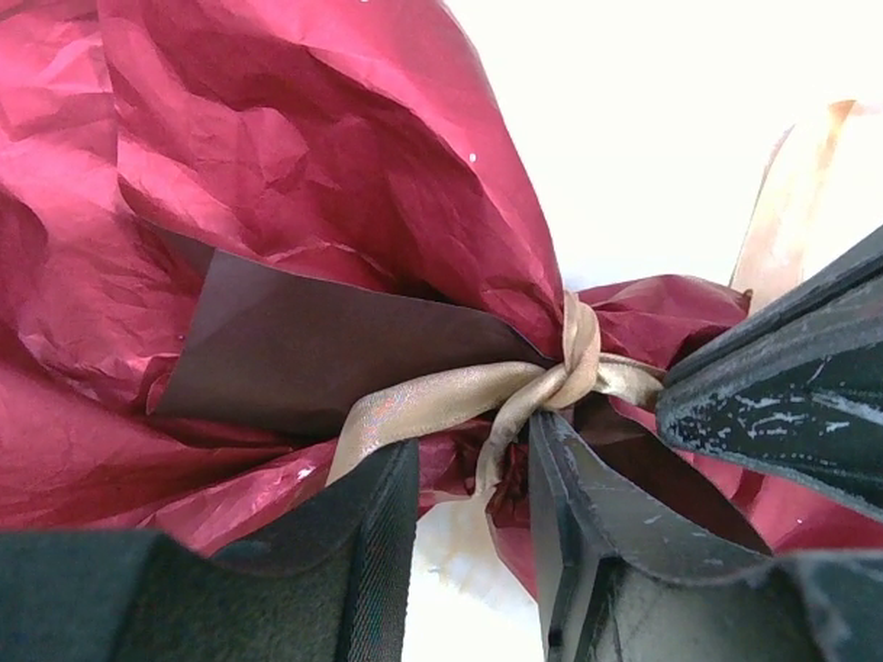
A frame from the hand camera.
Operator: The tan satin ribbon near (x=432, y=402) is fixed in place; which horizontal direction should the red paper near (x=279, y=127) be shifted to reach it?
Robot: Right
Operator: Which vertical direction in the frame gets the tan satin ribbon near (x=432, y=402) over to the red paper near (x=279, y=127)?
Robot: Up
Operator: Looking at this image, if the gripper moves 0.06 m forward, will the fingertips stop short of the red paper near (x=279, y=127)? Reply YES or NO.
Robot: NO
